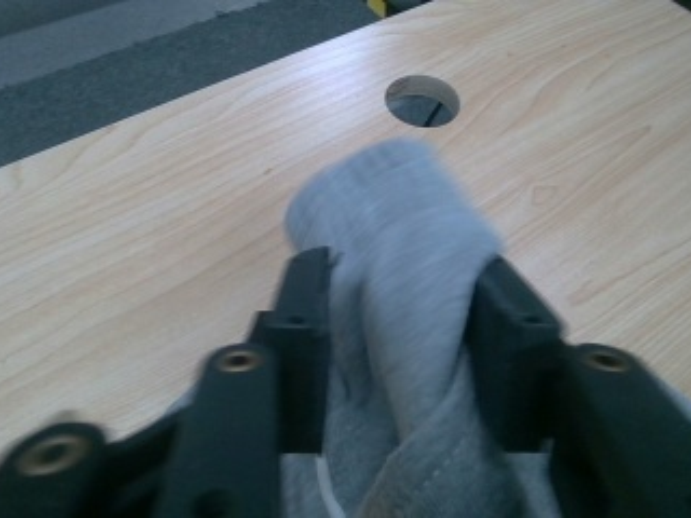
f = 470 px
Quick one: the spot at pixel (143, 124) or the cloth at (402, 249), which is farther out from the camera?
the spot at pixel (143, 124)
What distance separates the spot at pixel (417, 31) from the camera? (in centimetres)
34.5 centimetres
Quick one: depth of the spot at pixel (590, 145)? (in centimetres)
29.4 centimetres
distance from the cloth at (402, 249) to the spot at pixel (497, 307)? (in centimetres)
3.1 centimetres
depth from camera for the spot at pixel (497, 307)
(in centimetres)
8.2 centimetres
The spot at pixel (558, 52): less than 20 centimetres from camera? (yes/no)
no
